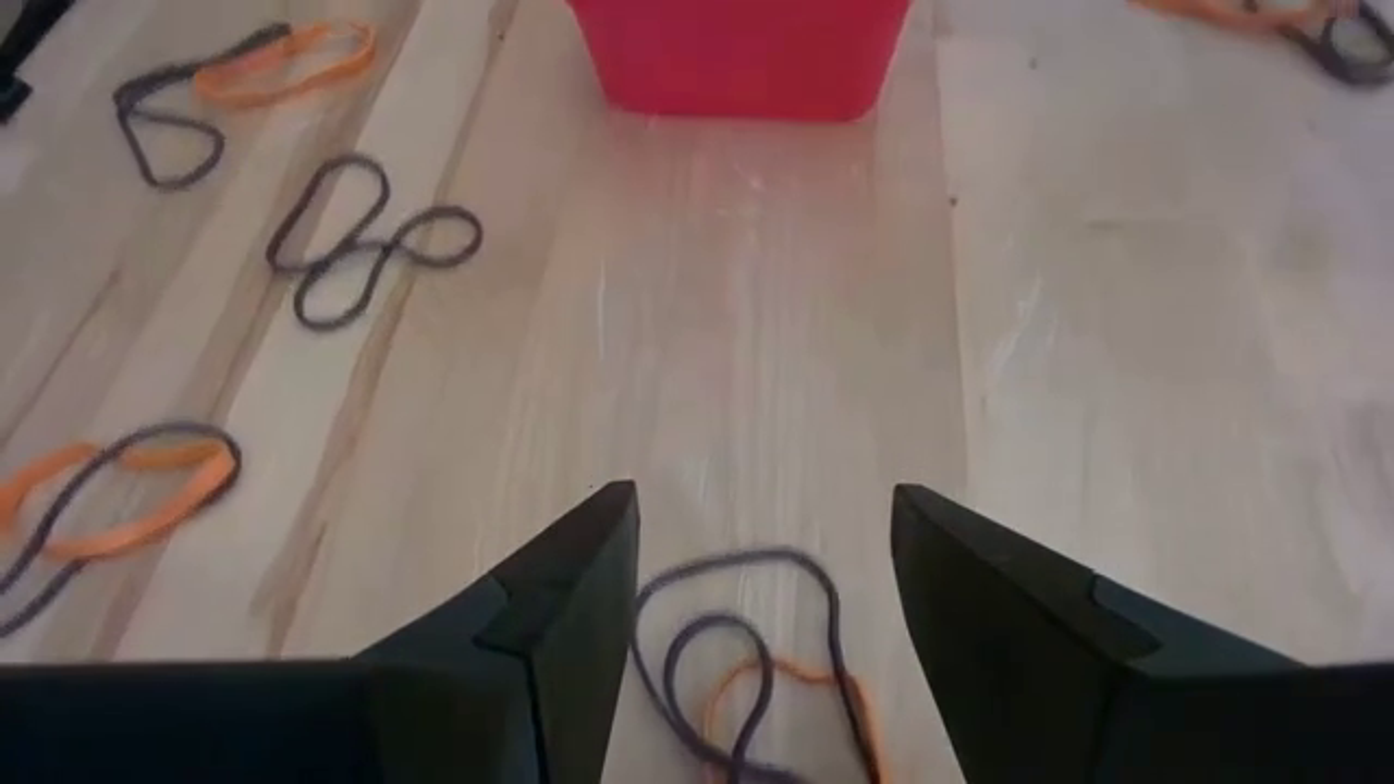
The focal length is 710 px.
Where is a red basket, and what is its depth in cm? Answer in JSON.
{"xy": [732, 57], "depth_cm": 25.2}
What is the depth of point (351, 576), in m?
0.201
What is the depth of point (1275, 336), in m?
0.219
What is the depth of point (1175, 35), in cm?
28.8
